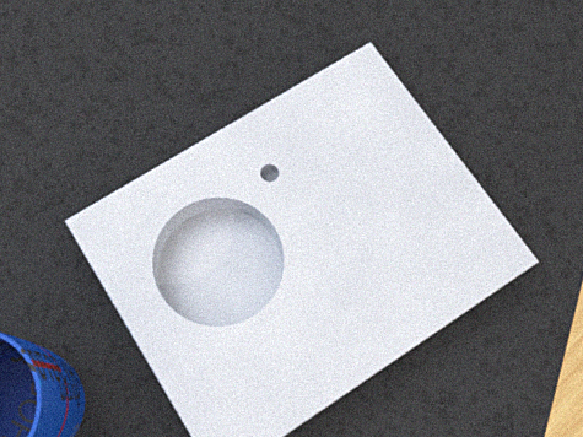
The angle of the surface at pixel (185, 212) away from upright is 2 degrees.
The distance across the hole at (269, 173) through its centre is 0.8cm.
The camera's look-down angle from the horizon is 74 degrees.
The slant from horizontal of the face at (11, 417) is 0 degrees.
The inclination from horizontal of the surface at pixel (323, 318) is 0 degrees.
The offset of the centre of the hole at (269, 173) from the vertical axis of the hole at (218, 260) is 4.0cm.
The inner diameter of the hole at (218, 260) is 5.0cm.
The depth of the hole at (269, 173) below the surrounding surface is 0.8cm.
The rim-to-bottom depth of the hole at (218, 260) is 1.7cm.
